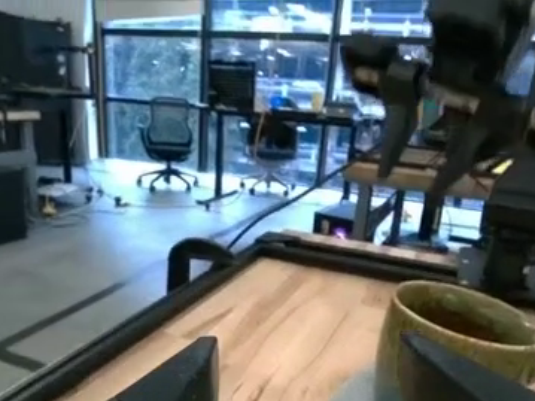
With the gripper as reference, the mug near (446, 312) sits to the right.
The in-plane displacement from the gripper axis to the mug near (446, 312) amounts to 13.4 centimetres to the right and 10.3 centimetres down.
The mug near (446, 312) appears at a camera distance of 37.7 centimetres.
